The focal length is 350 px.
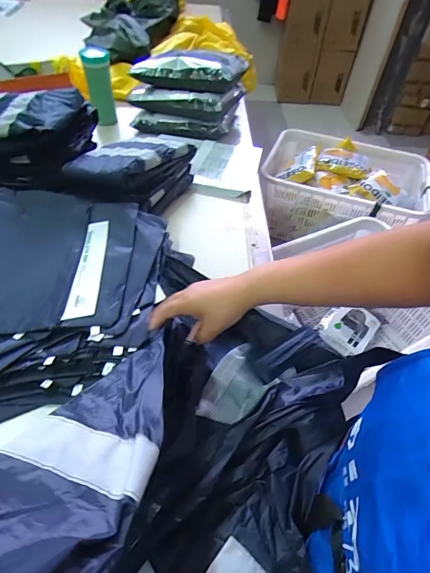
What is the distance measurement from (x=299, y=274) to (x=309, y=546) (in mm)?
279

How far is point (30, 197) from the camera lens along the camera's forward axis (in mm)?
680

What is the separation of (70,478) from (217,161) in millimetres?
837

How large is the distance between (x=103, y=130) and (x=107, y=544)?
3.522ft

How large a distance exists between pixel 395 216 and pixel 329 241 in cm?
49.3

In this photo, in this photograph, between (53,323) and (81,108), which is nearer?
(53,323)

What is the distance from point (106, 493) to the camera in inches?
9.67

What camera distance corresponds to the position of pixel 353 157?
214.6 cm

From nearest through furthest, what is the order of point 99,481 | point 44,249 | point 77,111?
point 99,481 → point 44,249 → point 77,111

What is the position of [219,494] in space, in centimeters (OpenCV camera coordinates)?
(0.5, 23.8, 39.7)

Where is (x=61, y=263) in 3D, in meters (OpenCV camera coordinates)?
(-0.265, -0.040, 0.597)

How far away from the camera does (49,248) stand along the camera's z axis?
0.61 meters

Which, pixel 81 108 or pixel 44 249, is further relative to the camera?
pixel 81 108

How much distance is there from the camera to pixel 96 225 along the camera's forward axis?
2.105 feet

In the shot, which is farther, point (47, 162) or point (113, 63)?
point (113, 63)

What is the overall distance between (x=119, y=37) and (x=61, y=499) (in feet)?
4.33

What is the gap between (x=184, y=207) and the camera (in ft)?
2.59

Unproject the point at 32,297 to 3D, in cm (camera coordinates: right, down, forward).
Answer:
(-29.4, 1.8, 55.8)

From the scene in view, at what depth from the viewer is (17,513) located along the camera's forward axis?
218 mm

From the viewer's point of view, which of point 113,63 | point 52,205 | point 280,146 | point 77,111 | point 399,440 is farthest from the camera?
point 280,146

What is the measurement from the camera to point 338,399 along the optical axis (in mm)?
448

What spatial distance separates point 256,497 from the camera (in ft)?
1.22

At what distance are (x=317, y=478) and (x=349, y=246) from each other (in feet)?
0.89
